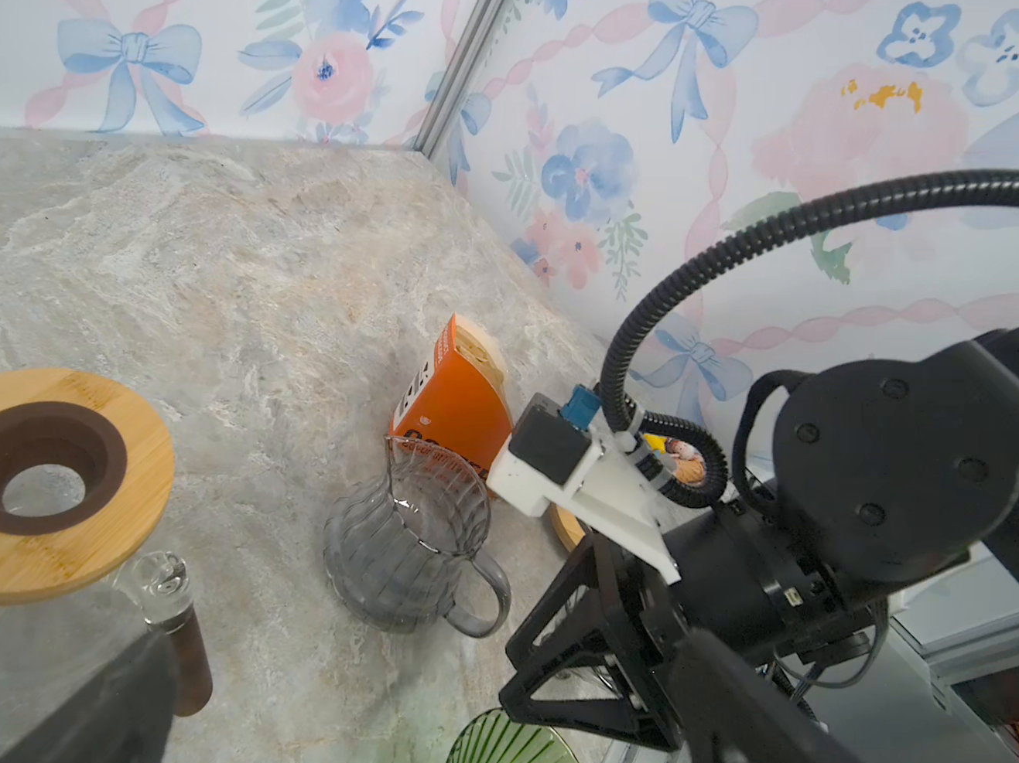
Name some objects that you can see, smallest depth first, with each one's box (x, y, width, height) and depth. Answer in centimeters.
1. gray glass pitcher: [324, 436, 187, 202]; 32.8 cm
2. orange box: [390, 314, 122, 163]; 43.5 cm

